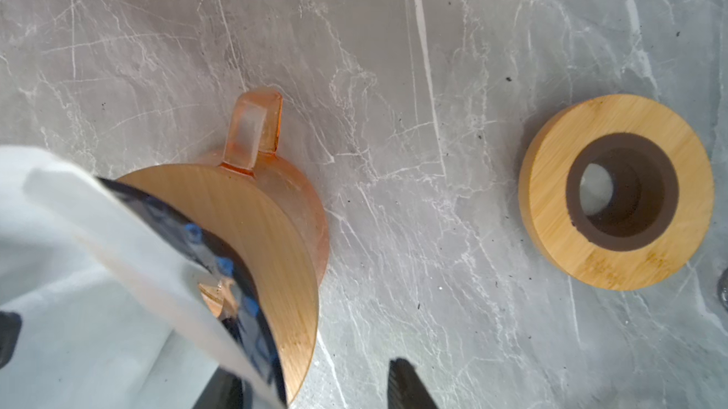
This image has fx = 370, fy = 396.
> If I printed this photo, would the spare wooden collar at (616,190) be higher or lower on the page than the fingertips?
In the photo, the spare wooden collar at (616,190) appears higher than the fingertips.
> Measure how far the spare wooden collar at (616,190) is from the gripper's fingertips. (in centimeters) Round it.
22 centimeters, roughly.
